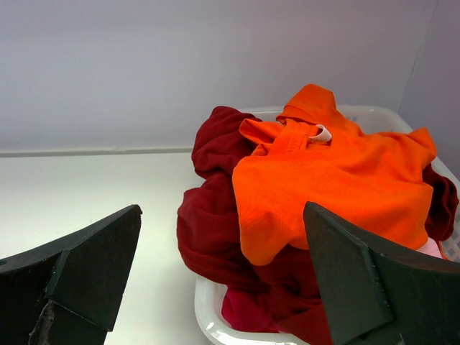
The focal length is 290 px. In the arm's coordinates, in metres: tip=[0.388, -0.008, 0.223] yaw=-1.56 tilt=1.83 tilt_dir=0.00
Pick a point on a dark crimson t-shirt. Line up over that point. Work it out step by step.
Dark crimson t-shirt: pixel (215, 215)
Going straight down, the gripper lands at: (235, 329)
Error right in the image ~ -0.010 m
Error up in the image ~ 0.057 m
Image right, in the arm's axes = (cos(yaw), sin(yaw)) = (cos(-1.56), sin(-1.56)) = (0.011, -1.000)
Image up, in the arm's axes = (-sin(yaw), cos(yaw)) = (1.000, 0.011)
Move = error right * image right + error up * image up = -0.010 * (0.011, -1.000) + 0.057 * (1.000, 0.011) = (0.057, 0.011) m
New position = tip + move = (0.388, -0.008) + (0.057, 0.011) = (0.445, 0.003) m
Distance to move = sqrt(0.057**2 + 0.011**2) = 0.058 m
Lined up before the move (within 0.02 m)? 0.058 >= 0.02, so no
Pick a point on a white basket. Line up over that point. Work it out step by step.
White basket: pixel (208, 313)
Going straight down, the gripper lands at: (235, 329)
Error right in the image ~ -0.017 m
Error up in the image ~ 0.000 m
Image right, in the arm's axes = (cos(yaw), sin(yaw)) = (cos(-1.56), sin(-1.56)) = (0.011, -1.000)
Image up, in the arm's axes = (-sin(yaw), cos(yaw)) = (1.000, 0.011)
Move = error right * image right + error up * image up = -0.017 * (0.011, -1.000) + 0.000 * (1.000, 0.011) = (0.000, 0.017) m
New position = tip + move = (0.388, -0.008) + (0.000, 0.017) = (0.388, 0.009) m
Distance to move = sqrt(0.000**2 + 0.017**2) = 0.017 m
Lined up before the move (within 0.02 m)? 0.017 < 0.02, so yes
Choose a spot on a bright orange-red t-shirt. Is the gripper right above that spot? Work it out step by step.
Bright orange-red t-shirt: pixel (338, 180)
Going straight down, the gripper lands at: (235, 329)
Error right in the image ~ 0.084 m
Error up in the image ~ 0.060 m
Image right, in the arm's axes = (cos(yaw), sin(yaw)) = (cos(-1.56), sin(-1.56)) = (0.011, -1.000)
Image up, in the arm's axes = (-sin(yaw), cos(yaw)) = (1.000, 0.011)
Move = error right * image right + error up * image up = 0.084 * (0.011, -1.000) + 0.060 * (1.000, 0.011) = (0.061, -0.083) m
New position = tip + move = (0.388, -0.008) + (0.061, -0.083) = (0.449, -0.091) m
Distance to move = sqrt(0.061**2 + (-0.083)**2) = 0.103 m
Lined up (within 0.02 m)? 0.103 >= 0.02, so no
